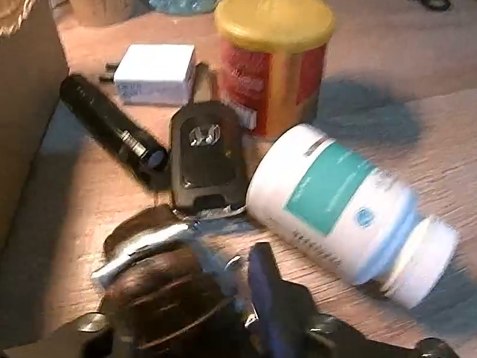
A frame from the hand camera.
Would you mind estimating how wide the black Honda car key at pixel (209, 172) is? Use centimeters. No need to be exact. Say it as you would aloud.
three centimetres
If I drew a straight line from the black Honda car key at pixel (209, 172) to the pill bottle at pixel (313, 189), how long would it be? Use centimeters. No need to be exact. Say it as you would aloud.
five centimetres
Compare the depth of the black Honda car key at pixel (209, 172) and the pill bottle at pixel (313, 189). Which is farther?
the black Honda car key
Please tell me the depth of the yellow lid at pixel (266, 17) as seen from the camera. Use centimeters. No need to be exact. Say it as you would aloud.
sixteen centimetres
